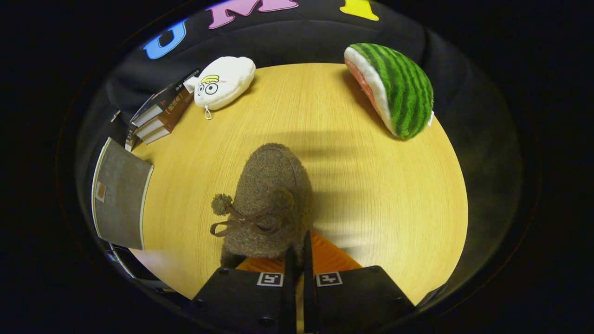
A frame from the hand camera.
[INFO] white plush toy position in the image: (225,84)
[INFO] pixel of the watermelon plush: (395,88)
[INFO] range to point (330,197): 185 millimetres.
[INFO] can see the fuzzy brown shoe: YES.
